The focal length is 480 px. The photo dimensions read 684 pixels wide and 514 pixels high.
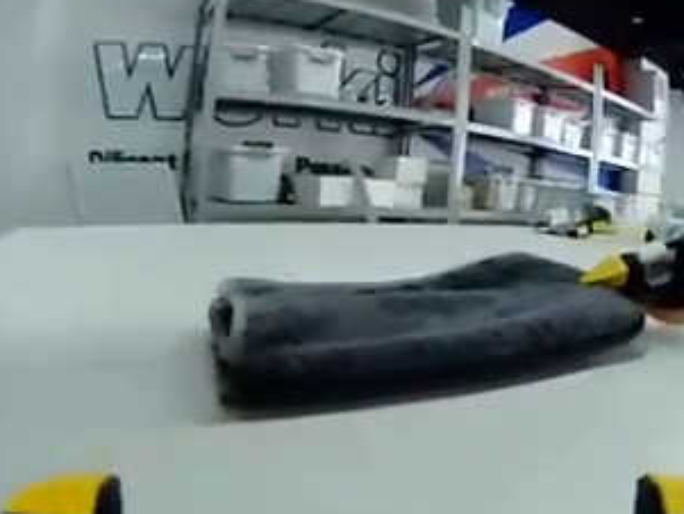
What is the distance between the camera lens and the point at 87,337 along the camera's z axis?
1.211 ft

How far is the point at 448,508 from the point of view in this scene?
0.627ft

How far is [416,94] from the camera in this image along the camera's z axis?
357.1 cm

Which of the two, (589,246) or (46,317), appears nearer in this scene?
(46,317)

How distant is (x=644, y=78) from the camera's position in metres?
4.56

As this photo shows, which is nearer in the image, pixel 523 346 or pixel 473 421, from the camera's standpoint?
pixel 473 421

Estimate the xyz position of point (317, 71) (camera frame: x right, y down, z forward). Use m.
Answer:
(-0.169, -1.097, 2.695)

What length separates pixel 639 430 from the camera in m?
0.25

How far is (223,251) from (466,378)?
582 millimetres

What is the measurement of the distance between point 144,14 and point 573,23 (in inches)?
169.12

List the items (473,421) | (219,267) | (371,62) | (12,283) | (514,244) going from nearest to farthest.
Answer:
(473,421) → (12,283) → (219,267) → (514,244) → (371,62)

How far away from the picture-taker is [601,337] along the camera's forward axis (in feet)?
1.24

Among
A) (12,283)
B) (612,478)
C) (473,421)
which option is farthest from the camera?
(12,283)

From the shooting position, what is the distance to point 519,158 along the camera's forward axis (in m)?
3.96

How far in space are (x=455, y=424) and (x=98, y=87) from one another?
311.8 cm

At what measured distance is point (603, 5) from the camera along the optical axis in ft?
13.12

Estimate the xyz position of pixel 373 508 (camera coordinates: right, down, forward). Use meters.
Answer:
(0.012, 0.112, 0.193)

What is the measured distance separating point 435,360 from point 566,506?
0.474 feet

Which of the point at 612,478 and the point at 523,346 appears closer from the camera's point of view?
the point at 612,478

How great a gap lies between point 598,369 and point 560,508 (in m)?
0.21

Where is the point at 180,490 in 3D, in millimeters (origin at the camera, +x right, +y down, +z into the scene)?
(-78, 106, 194)

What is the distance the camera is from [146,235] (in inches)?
37.62

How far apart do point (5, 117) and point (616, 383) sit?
10.797ft
